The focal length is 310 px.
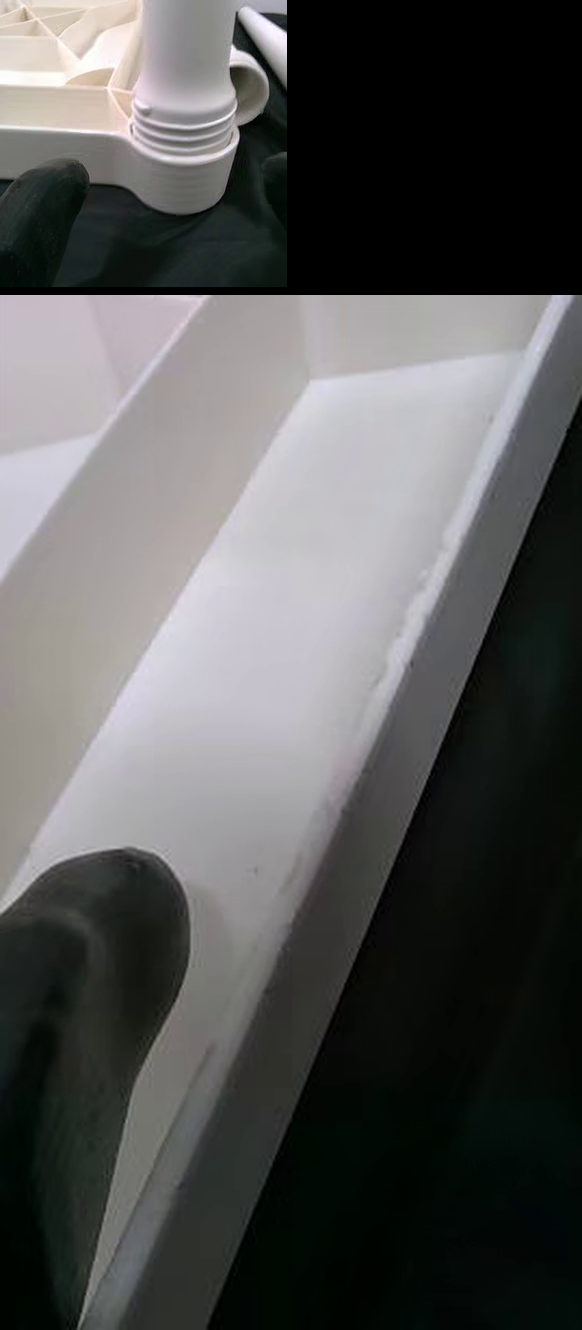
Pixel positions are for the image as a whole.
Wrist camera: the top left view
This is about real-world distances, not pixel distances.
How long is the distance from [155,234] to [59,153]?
6.6cm

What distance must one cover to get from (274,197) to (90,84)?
0.155 metres

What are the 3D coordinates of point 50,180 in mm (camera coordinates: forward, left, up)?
(78, 24, -9)

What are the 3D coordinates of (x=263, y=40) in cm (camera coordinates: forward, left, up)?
(33.0, -13.4, 11.5)

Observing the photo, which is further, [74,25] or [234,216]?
[74,25]

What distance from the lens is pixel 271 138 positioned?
8.35 inches

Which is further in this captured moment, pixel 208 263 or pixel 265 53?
pixel 265 53

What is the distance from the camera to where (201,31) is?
113mm

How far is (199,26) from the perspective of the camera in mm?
112

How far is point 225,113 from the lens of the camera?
132mm

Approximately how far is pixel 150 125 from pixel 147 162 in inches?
0.81

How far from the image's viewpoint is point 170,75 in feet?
0.405

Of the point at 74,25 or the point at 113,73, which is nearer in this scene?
the point at 113,73

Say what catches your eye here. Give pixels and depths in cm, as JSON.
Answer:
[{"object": "threaded socket", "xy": [185, 167], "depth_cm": 13.5}]

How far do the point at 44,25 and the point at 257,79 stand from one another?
0.796ft

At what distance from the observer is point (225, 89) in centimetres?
13.2

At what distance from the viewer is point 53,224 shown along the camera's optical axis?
0.074 metres

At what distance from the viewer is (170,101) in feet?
0.419
